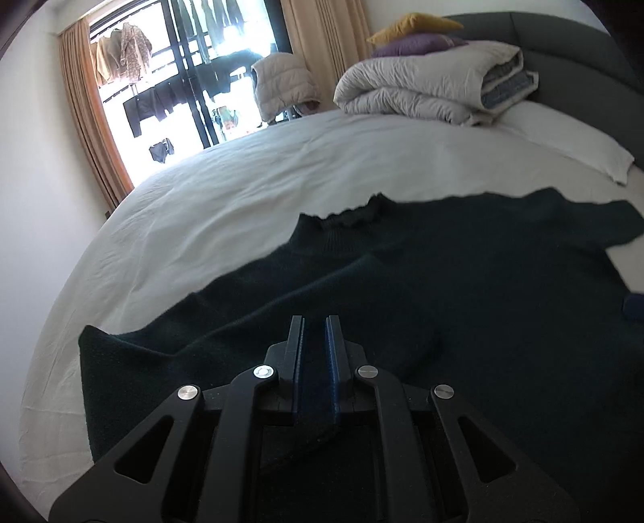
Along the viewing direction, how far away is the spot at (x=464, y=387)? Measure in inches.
5.1 inches
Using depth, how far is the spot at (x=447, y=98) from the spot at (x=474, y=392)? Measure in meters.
0.949 meters
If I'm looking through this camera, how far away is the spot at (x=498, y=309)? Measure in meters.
0.160 meters
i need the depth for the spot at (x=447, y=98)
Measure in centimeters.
67.0 centimeters
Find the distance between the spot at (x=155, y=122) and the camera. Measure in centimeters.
267.5 centimeters
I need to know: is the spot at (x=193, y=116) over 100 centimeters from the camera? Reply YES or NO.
YES
